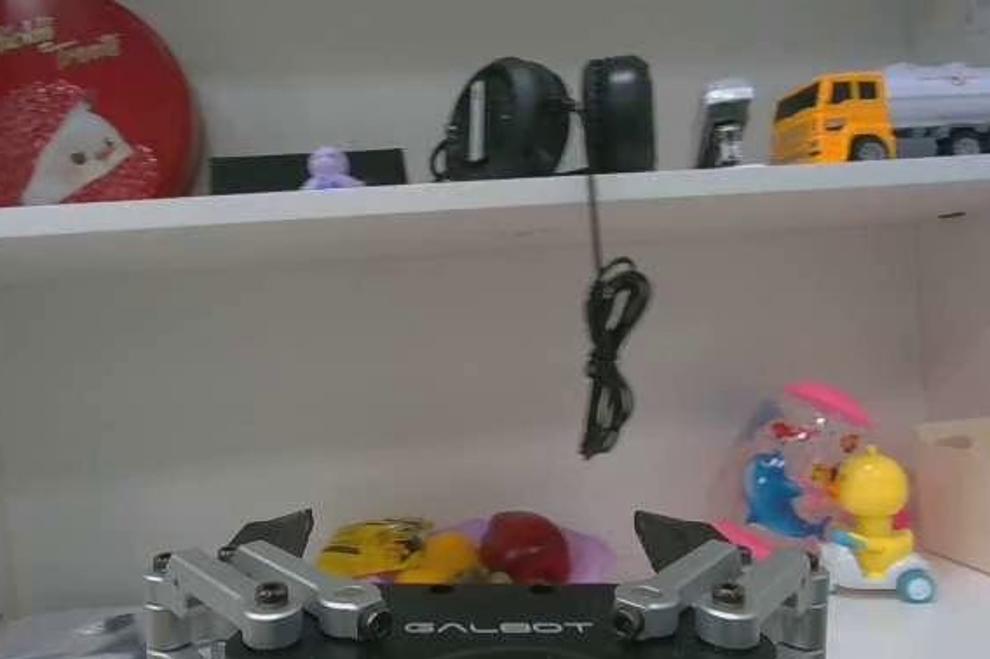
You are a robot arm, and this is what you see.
[request] I'm about to grab the yellow snack packet at pixel column 373, row 546. How wide is it?
[reply] 4.3 cm.
[request] Sanity check: how long is the yellow snack packet at pixel column 373, row 546 really?
[reply] 8.5 cm.
